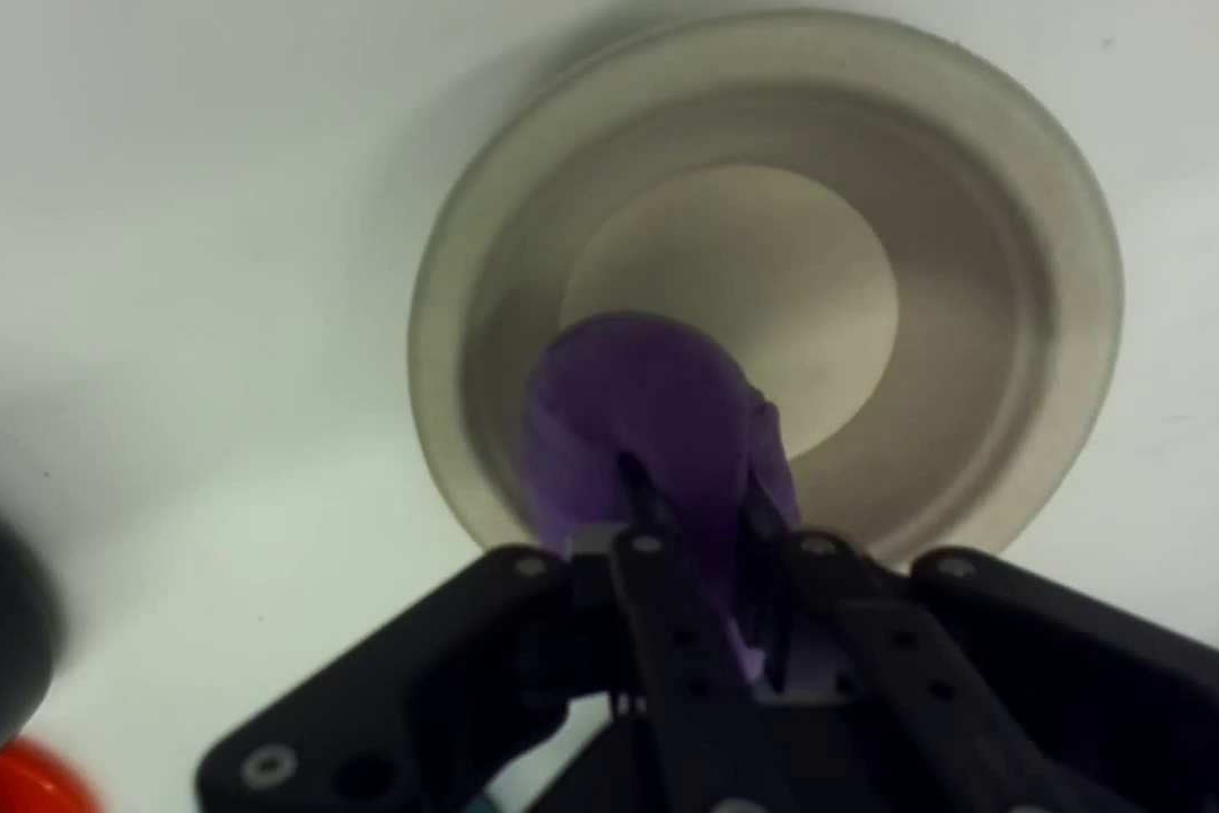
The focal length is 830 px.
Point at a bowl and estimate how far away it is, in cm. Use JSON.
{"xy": [783, 178], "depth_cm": 19.9}
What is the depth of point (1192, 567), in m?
0.243
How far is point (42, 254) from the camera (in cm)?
23.2
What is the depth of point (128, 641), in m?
0.295
